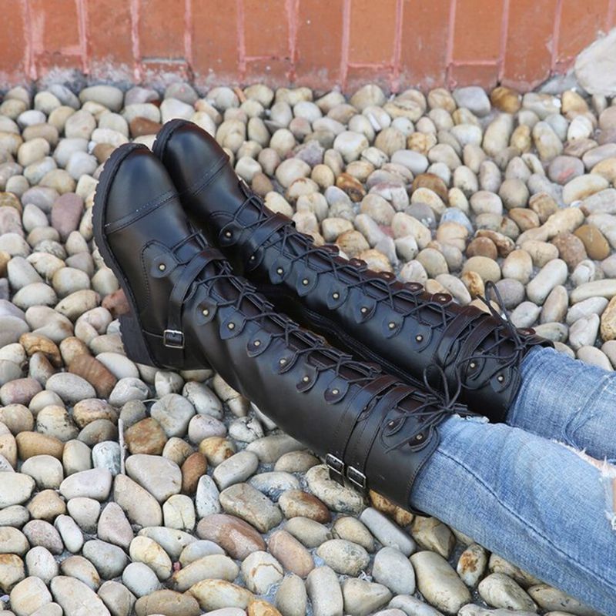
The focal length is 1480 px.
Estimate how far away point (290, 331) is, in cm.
138.4
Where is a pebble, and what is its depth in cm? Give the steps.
Pixel: (387, 531)
Edge pixels: (363, 511), (413, 551)
Size in the image = √((413 - 363)² + (551 - 511)²) = 64 px
Physical size ≈ 5.8 cm
Depth = focal length · physical size / size in the image = 1480 · 5.8 / 64 = 134.1 cm
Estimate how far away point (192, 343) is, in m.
1.423
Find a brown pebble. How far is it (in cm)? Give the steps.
Pixel: (231, 534)
Edge pixels: (199, 521), (265, 548)
Size in the image = √((265 - 199)² + (548 - 521)²) = 71 px
Physical size ≈ 6.3 cm
Depth = focal length · physical size / size in the image = 1480 · 6.3 / 71 = 131.3 cm
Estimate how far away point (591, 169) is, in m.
1.786
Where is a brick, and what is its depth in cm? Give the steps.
Pixel: (473, 75)
Edge pixels: (449, 75), (497, 75)
Size in the image = 497 - 449 = 48 px
Physical size ≈ 6.2 cm
Depth = focal length · physical size / size in the image = 1480 · 6.2 / 48 = 191.2 cm
